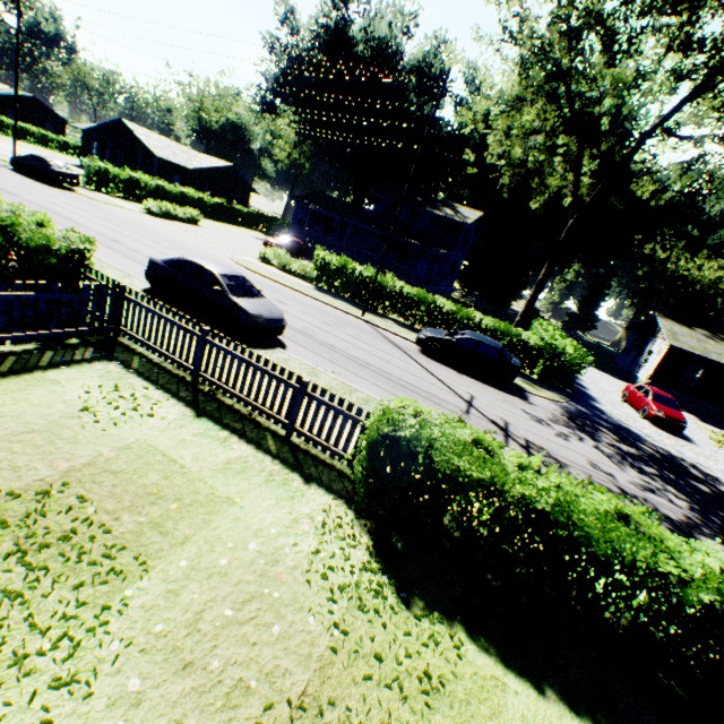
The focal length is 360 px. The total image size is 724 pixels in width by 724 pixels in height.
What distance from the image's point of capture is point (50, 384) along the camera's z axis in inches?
246

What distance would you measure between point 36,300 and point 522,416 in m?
14.8

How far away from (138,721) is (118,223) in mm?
24640

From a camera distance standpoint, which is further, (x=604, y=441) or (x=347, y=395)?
(x=604, y=441)

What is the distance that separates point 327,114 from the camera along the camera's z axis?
4928cm

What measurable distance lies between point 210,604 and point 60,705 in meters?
1.28

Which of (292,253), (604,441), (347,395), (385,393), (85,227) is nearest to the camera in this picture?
(347,395)

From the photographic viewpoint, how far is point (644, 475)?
12102mm

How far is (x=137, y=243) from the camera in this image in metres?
18.0

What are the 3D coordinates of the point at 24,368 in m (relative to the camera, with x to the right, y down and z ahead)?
(-5.97, 0.11, 6.40)

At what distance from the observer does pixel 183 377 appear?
784 centimetres

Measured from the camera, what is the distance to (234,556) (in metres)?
4.48

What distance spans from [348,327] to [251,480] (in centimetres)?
1187

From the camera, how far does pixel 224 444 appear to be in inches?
250

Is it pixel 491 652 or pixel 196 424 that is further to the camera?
pixel 196 424

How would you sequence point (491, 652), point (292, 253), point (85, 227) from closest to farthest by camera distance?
point (491, 652) < point (85, 227) < point (292, 253)

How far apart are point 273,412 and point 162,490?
8.53 ft

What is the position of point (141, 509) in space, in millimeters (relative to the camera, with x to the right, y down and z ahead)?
(-2816, 1889, 4633)

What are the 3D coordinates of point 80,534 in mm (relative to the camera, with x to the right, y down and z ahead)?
(-3173, 1947, 4086)

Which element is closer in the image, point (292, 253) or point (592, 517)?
point (592, 517)

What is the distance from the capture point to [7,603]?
330 cm

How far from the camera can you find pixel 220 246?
26.2m

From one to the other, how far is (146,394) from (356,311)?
582 inches
